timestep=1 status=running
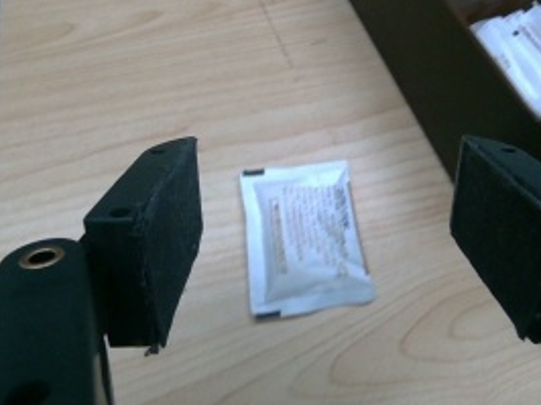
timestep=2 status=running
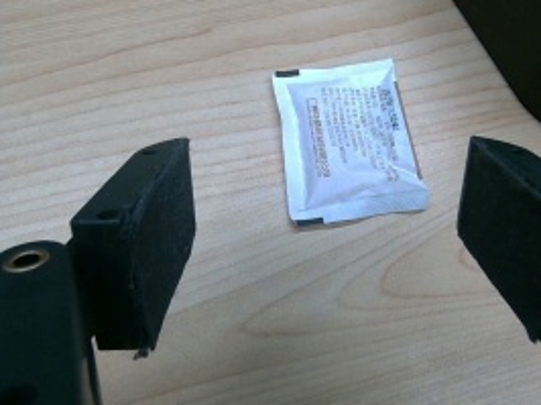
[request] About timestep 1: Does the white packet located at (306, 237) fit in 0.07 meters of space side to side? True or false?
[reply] True
